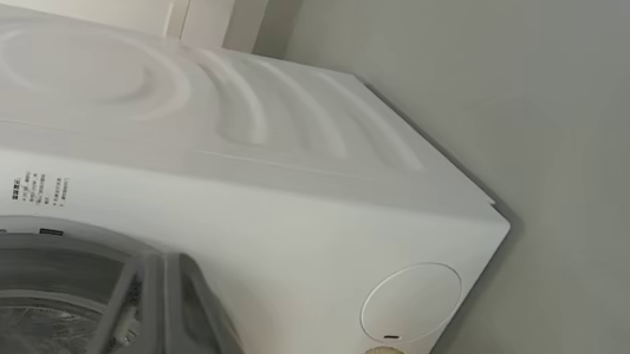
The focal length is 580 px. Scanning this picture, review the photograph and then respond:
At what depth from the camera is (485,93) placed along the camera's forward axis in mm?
719

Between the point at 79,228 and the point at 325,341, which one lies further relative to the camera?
the point at 325,341

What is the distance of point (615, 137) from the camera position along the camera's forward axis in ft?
1.855

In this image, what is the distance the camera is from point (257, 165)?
1.748ft

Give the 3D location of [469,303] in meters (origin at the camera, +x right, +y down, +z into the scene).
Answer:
(0.155, 0.134, 0.681)

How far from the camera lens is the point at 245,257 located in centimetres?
53.7

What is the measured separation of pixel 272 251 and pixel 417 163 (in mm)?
202

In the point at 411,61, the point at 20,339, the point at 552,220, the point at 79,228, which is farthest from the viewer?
the point at 411,61

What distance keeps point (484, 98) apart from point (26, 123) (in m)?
0.496

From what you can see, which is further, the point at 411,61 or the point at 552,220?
the point at 411,61

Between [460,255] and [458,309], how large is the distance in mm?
103

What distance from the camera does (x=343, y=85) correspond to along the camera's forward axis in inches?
32.63

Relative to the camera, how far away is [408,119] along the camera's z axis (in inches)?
32.97

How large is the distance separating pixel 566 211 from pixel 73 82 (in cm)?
47.4

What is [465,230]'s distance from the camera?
0.599 meters

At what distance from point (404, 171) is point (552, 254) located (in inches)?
5.73

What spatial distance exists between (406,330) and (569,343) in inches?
5.69

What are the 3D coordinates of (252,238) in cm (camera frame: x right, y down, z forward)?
(-5.5, 5.6, 52.9)

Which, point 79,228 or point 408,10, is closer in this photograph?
point 79,228

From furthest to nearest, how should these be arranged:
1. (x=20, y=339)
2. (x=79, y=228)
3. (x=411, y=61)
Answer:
(x=411, y=61)
(x=20, y=339)
(x=79, y=228)

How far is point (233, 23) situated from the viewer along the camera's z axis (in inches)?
50.98

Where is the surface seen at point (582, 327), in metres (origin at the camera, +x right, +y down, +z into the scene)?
(0.216, 0.126, 0.565)

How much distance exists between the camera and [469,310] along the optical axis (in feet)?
2.230
